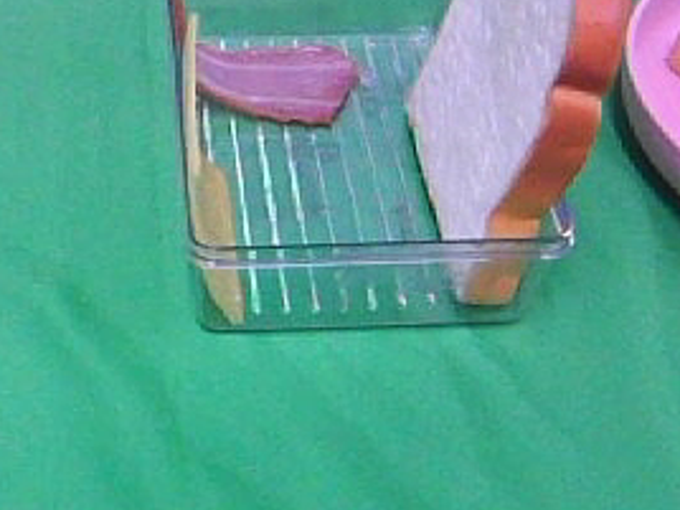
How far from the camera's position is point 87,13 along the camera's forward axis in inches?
22.79

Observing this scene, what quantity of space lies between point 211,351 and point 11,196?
0.11 m

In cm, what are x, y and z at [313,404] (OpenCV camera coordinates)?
(-0.9, 5.3, 44.4)

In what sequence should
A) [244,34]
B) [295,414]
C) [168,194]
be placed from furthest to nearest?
[244,34] → [168,194] → [295,414]

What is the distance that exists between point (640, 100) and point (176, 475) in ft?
0.83

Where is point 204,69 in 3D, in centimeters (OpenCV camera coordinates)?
(-5.9, -8.1, 55.1)

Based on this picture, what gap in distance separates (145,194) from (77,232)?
0.115 ft

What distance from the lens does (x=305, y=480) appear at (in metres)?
0.42

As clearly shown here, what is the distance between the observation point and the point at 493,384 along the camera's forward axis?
0.46 metres

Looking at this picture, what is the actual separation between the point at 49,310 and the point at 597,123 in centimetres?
20.1

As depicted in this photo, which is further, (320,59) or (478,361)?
(320,59)

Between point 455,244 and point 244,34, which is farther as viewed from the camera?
point 244,34

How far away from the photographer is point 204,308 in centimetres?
46.6

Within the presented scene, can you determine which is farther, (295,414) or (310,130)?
(310,130)

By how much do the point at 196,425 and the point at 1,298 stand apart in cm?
9.2

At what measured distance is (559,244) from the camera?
1.457 ft

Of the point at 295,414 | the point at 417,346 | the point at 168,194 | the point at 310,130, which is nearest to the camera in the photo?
the point at 295,414

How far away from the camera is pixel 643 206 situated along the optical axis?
0.53 m

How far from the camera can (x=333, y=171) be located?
524 mm

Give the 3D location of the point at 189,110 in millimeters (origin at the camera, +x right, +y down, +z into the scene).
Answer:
(-57, -55, 478)

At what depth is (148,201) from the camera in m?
0.50

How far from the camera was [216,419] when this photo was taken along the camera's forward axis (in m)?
0.43

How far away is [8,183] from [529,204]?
8.11 inches
